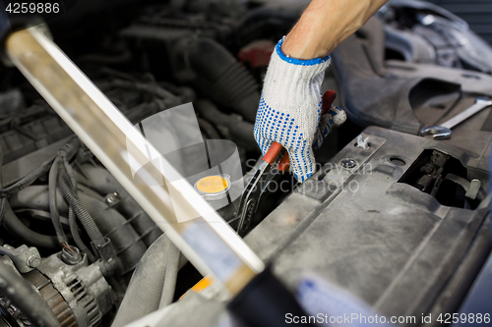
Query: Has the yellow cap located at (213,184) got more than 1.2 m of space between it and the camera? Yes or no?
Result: No.
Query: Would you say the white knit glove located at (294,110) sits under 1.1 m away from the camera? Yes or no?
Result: Yes.
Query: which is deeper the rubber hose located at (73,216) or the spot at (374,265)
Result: rubber hose located at (73,216)
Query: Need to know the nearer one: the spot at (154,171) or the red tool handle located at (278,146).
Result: spot at (154,171)
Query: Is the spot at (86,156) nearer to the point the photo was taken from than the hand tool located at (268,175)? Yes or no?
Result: No.
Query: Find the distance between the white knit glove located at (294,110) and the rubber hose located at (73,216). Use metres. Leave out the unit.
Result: 0.296
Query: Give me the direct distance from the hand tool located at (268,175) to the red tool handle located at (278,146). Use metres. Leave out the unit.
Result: 0.040
